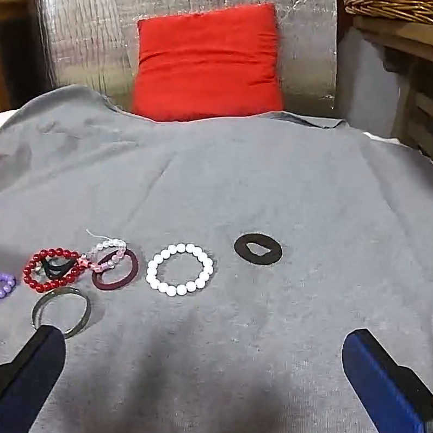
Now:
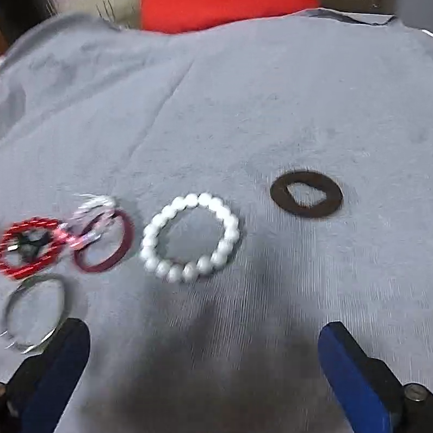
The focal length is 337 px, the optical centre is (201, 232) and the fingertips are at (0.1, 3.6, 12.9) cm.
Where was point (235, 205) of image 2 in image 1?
[211, 252]
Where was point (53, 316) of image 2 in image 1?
[75, 316]
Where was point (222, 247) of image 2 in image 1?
[201, 277]
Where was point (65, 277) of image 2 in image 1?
[85, 291]
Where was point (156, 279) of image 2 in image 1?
[156, 294]
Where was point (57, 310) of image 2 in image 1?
[79, 312]
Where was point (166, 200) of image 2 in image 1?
[163, 246]
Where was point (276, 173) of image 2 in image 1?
[238, 235]
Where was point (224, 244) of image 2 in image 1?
[203, 275]
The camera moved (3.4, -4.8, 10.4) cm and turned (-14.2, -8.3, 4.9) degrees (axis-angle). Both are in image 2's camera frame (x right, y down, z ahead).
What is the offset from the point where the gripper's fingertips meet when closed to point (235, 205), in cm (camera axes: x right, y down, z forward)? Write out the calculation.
Match in image 1: (211, 252)
Lens distortion: small
With the camera's turn undone = (211, 252) rotated by (14.2, 8.3, -4.9) degrees = (259, 164)
Disparity in y = 164 - 205 = -41 px
Pixels from centre = 164 - 232 = -68 px
Depth = (focal length · move down - pixels from centre · move ahead) / disparity = (337 · (-4.8) - (-68) · 10.4) / (-41) = (-1617.6 - (-707.2)) / (-41) = -910.4 / (-41) = 22.2 cm
Right of the camera = (x - centre x) · depth / focal length = (235 - 201) · 22.2 / 337 = 2.2 cm
Down from the camera = (y - centre y) · depth / focal length = (205 - 232) · 22.2 / 337 = -1.8 cm
Offset = (right, down, depth) - fingertips = (2.2, -1.8, 22.2) - (0.1, 3.6, 12.9) = (2.1, -5.4, 9.3) cm
Is that point where the fingertips would close? no
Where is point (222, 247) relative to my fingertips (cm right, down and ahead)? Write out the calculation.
Match in image 1: (201, 277)
Lens distortion: small
With the camera's turn undone = (201, 277) rotated by (14.2, 8.3, -4.9) degrees = (251, 191)
Disparity in y = 191 - 247 = -56 px
Pixels from centre = 191 - 232 = -41 px
Depth = (focal length · move down - pixels from centre · move ahead) / disparity = (337 · (-4.8) - (-41) · 10.4) / (-56) = (-1617.6 - (-426.4)) / (-56) = -1191.2 / (-56) = 21.3 cm
Right of the camera = (x - centre x) · depth / focal length = (222 - 201) · 21.3 / 337 = 1.3 cm
Down from the camera = (y - centre y) · depth / focal length = (247 - 232) · 21.3 / 337 = 0.9 cm
Offset = (right, down, depth) - fingertips = (1.3, 0.9, 21.3) - (0.1, 3.6, 12.9) = (1.2, -2.7, 8.4) cm
Is that point where the fingertips would close? no
